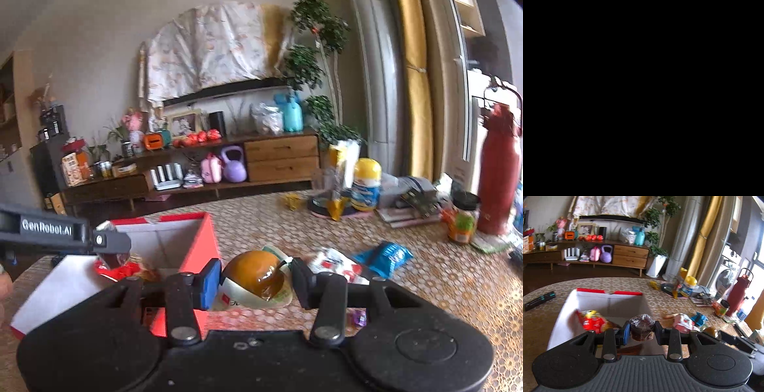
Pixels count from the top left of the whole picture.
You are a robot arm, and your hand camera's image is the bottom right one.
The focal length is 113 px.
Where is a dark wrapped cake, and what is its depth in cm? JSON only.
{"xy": [642, 327], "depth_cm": 13.0}
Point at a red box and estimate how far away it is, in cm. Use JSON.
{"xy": [607, 300], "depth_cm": 32.4}
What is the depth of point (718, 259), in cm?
130.8
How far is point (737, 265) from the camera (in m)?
1.53
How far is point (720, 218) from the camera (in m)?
1.01
